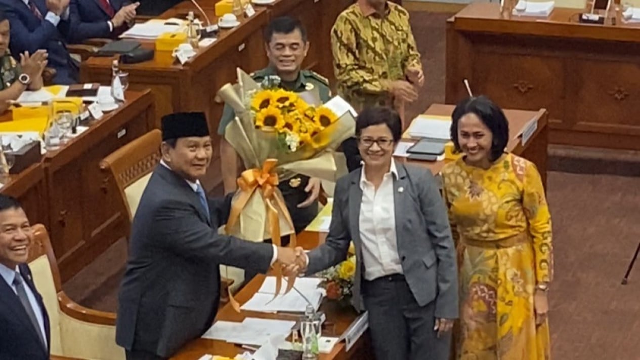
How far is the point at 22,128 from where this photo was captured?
1335 centimetres

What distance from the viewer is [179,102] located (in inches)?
605

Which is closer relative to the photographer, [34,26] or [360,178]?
[360,178]

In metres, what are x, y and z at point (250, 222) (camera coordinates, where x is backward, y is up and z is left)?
(-10.37, -0.16, 0.26)

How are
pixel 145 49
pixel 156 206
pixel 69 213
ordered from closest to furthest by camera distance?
pixel 156 206 → pixel 69 213 → pixel 145 49

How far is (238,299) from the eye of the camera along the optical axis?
10102 millimetres

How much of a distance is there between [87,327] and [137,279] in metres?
1.15

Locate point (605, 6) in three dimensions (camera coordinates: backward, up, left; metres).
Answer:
(-17.06, 1.08, -1.78)

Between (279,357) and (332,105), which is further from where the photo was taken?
(332,105)

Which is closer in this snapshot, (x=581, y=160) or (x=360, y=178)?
(x=360, y=178)

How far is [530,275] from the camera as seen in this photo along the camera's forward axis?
33.9 feet

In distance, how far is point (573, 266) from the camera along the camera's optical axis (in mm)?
14164

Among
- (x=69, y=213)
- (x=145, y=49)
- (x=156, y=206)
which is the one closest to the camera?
(x=156, y=206)

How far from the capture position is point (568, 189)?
53.3 feet

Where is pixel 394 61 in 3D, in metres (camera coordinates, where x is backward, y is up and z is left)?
(-13.24, 0.58, -0.36)

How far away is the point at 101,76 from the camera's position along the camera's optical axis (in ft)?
50.5

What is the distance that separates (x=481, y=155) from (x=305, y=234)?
129cm

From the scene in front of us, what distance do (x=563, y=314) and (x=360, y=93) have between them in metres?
1.44

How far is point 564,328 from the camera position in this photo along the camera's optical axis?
1287 cm

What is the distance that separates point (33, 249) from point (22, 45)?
19.4 ft

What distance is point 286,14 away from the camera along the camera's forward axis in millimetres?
18297

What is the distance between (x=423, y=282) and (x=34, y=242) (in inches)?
57.6

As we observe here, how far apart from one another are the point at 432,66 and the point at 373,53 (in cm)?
810
